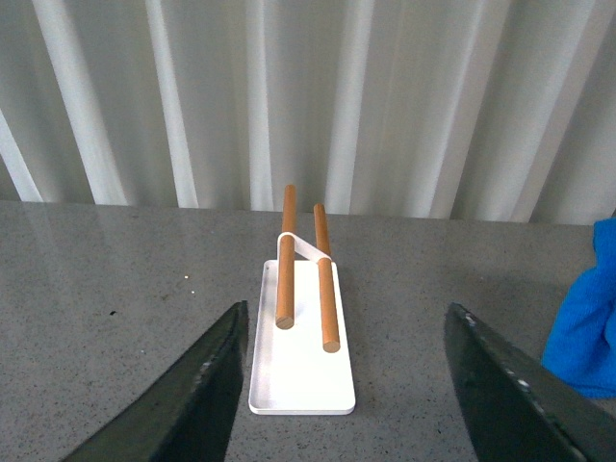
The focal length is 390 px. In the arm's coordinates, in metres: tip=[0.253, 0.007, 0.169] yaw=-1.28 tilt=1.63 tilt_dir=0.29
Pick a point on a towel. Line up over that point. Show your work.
Towel: at (580, 346)
Spot straight below the gripper: below the image
Error right in the image ≈ 0.269 m
Error up in the image ≈ 0.204 m
Image right, in the arm's axes = (cos(yaw), sin(yaw)) = (cos(-1.28), sin(-1.28)) = (0.287, -0.958)
Image up, in the arm's axes = (-sin(yaw), cos(yaw)) = (0.958, 0.287)
Move = error right · image right + error up · image up = 0.269 · (0.287, -0.958) + 0.204 · (0.958, 0.287) = (0.273, -0.199) m
Target = tip + move = (0.253, 0.007) + (0.273, -0.199) = (0.526, -0.192) m
Distance to move = √(0.273² + (-0.199)²) = 0.338 m
Lined up to begin with (within 0.02 m)? 0.338 ≥ 0.02, so no
